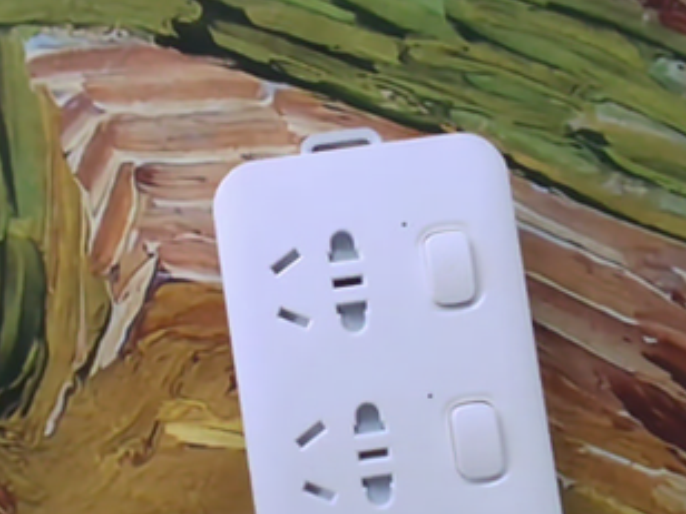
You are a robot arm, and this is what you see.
What is the distance between the camera and the point at (595, 199) in mm? approx. 274 millimeters
I want the one farther from the camera, the point at (591, 219) or the point at (250, 248). the point at (591, 219)
is the camera less than 100 millimeters away from the point at (295, 432) no
distance from camera to the point at (47, 176) in mm? approx. 260 millimeters
Please tell me the depth of the point at (571, 63) as seen from the camera. (Unit: mm) approx. 276 millimeters
